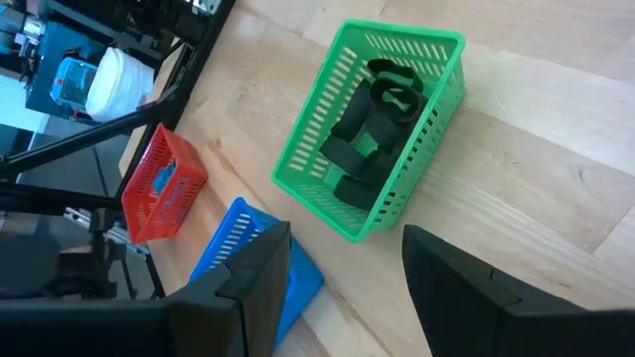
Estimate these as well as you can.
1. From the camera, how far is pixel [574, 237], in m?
About 0.188 m from the camera.
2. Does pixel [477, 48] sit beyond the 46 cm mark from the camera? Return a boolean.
False
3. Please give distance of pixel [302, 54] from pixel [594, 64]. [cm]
Looks like 27.9 cm.
